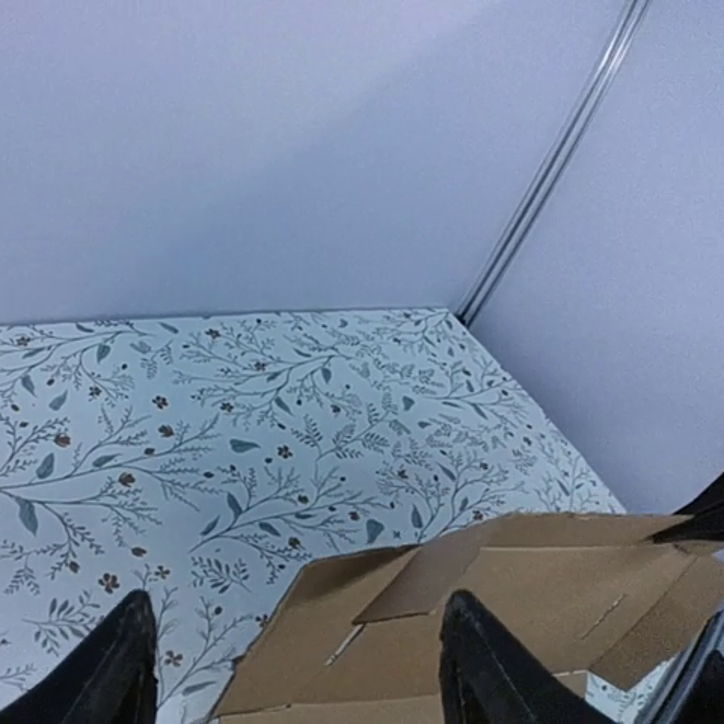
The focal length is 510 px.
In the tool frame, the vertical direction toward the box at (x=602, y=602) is down.
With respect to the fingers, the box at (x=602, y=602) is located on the right.
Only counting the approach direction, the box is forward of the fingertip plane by 14.1 centimeters.
